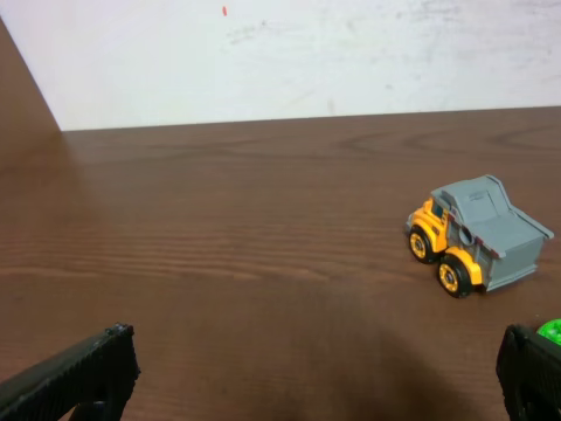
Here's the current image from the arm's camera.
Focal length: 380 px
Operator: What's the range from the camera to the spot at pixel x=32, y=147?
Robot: about 66 cm
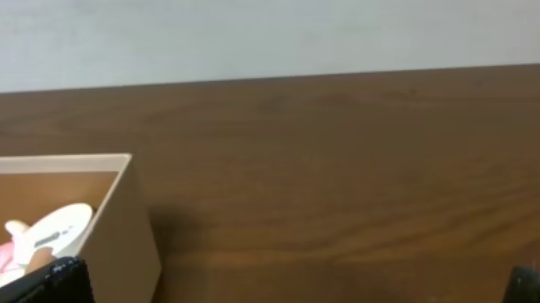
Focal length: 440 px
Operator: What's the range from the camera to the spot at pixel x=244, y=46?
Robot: about 60 cm
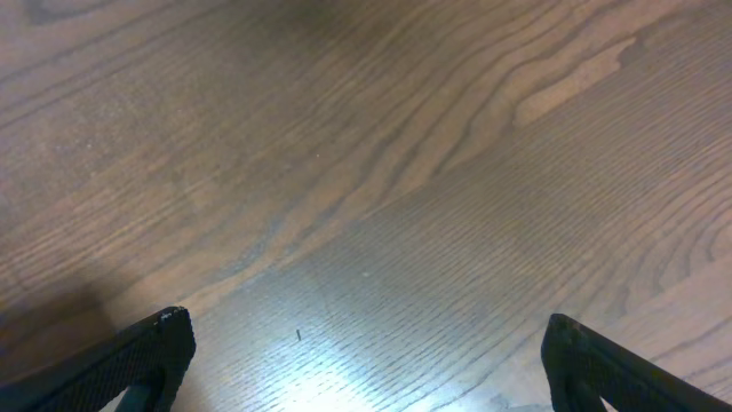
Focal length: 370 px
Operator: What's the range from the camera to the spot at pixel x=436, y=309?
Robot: about 30 cm
